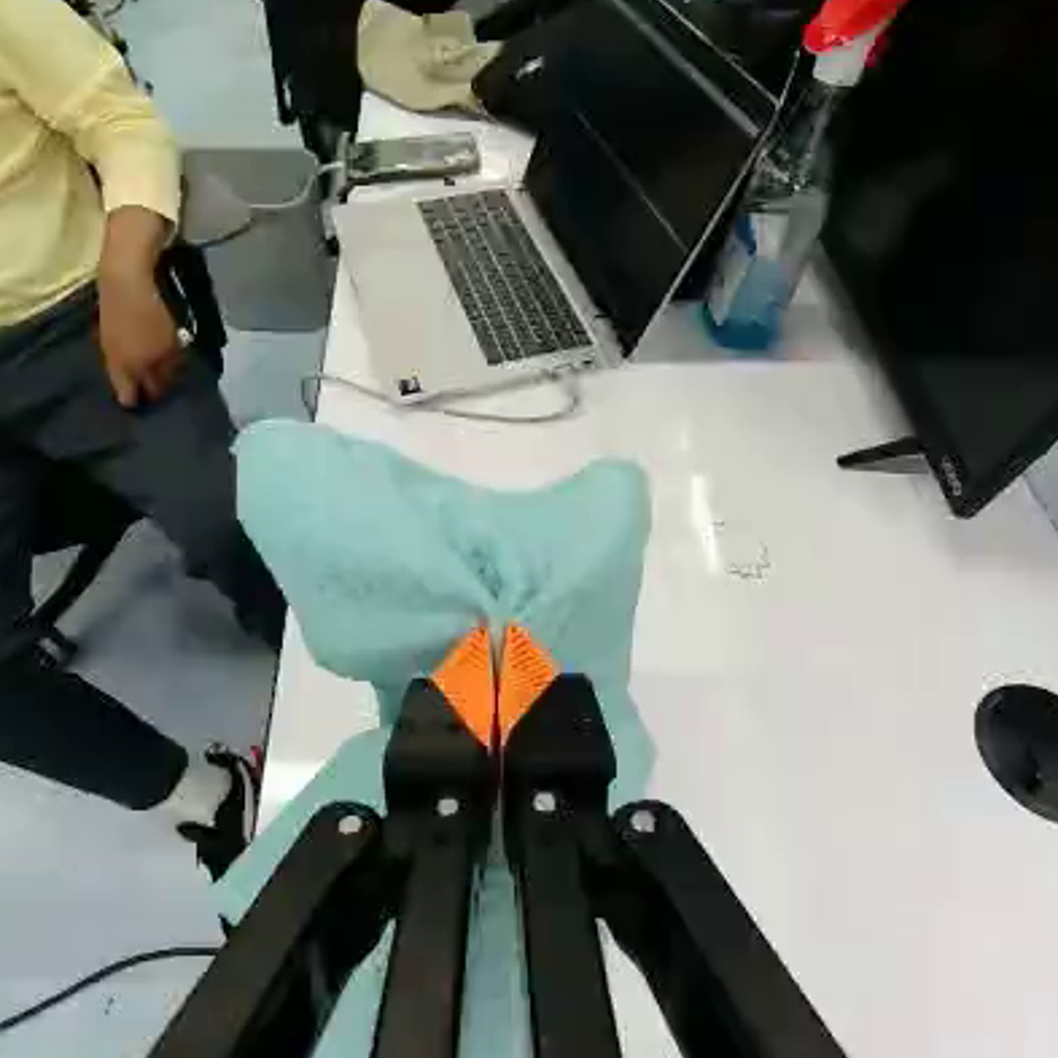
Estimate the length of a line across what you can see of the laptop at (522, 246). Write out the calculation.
Real size ≈ 37.0 cm
Edge pixels: (378, 379), (726, 61)
Size in the image = √((726 − 378)² + (379 − 61)²) = 471 px
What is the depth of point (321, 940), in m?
0.112
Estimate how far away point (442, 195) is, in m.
0.728
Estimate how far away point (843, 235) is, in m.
0.594
